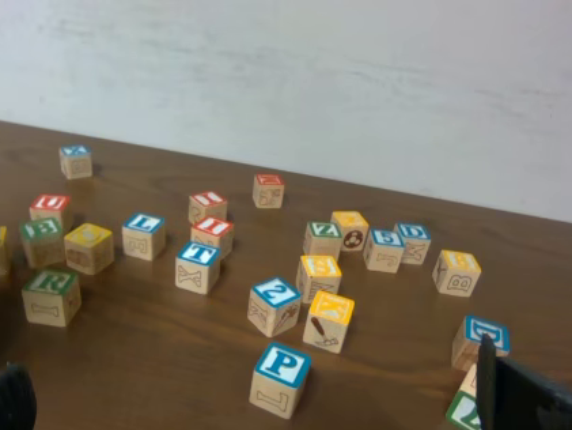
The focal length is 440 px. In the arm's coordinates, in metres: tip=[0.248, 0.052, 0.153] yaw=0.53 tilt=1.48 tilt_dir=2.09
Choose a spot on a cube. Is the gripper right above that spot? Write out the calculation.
Cube: pixel (281, 368)
Going straight down, the gripper lands: below the image
Gap right in the image ≈ 0.028 m
Gap up in the image ≈ 0.134 m
Image right, in the arm's axes = (cos(yaw), sin(yaw)) = (cos(0.53), sin(0.53)) = (0.863, 0.506)
Image up, in the arm's axes = (-sin(yaw), cos(yaw)) = (-0.506, 0.863)
Move = gap right × image right + gap up × image up = 0.028 × (0.863, 0.506) + 0.134 × (-0.506, 0.863) = (-0.044, 0.130) m
Target = tip + move = (0.248, 0.052) + (-0.044, 0.130) = (0.204, 0.182) m
Distance to move = √((-0.044)² + 0.130²) = 0.137 m
Lined up (within 0.02 m)? 0.137 ≥ 0.02, so no
